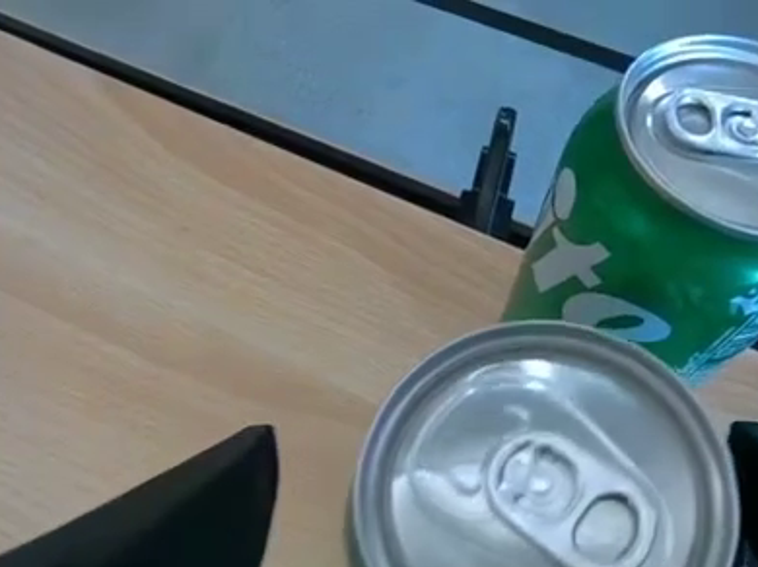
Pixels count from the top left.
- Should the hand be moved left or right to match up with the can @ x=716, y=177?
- Right
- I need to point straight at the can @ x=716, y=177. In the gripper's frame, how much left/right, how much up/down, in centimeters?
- Right 4.3 cm / up 4.5 cm
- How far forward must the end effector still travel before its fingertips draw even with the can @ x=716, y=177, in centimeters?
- Around 3.1 cm
